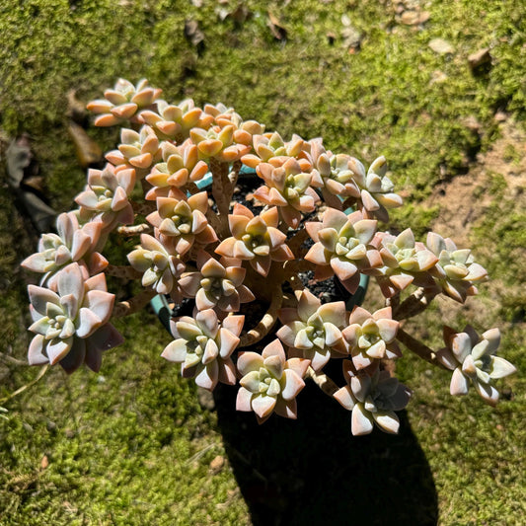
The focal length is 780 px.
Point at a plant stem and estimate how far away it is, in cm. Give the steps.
Position in the image: (264, 322)
Edge pixels: (246, 346), (282, 294)
Apparent size = sqrt((282 - 246)^2 + (346 - 294)^2) = 63 px
Actual size ≈ 5.2 cm
Distance from the camera = focal length * actual size / apparent size = 780 * 5.2 / 63 = 64.4 cm
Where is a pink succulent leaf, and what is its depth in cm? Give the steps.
Position in the image: (291, 385)
Edge pixels: (288, 400), (294, 371)
Apparent size = sqrt((294 - 288)^2 + (400 - 371)^2) = 30 px
Actual size ≈ 2.1 cm
Distance from the camera = focal length * actual size / apparent size = 780 * 2.1 / 30 = 54.6 cm
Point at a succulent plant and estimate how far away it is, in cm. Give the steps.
Position in the image: (251, 264)
Edge pixels: (65, 213), (511, 367)
Apparent size = sqrt((511 - 65)^2 + (367 - 213)^2) = 472 px
Actual size ≈ 36.1 cm
Distance from the camera = focal length * actual size / apparent size = 780 * 36.1 / 472 = 59.7 cm
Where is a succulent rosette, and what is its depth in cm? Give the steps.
Position in the image: (72, 321)
Edge pixels: (64, 369), (78, 264)
Apparent size = sqrt((78 - 64)^2 + (369 - 264)^2) = 106 px
Actual size ≈ 7.7 cm
Distance from the camera = focal length * actual size / apparent size = 780 * 7.7 / 106 = 56.7 cm
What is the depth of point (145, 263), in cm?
59.2
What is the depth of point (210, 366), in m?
0.57
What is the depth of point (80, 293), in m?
0.57
